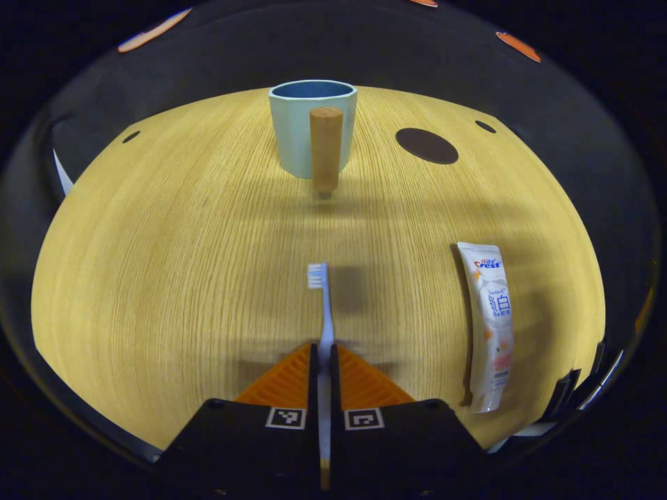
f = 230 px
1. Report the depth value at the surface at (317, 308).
168mm.
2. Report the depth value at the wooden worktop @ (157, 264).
174mm.
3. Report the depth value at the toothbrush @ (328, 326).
158mm.
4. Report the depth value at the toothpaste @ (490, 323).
136mm.
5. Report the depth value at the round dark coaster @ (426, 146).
277mm.
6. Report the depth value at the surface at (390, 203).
220mm.
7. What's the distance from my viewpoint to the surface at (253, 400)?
73mm.
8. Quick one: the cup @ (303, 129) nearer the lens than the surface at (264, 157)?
Yes.
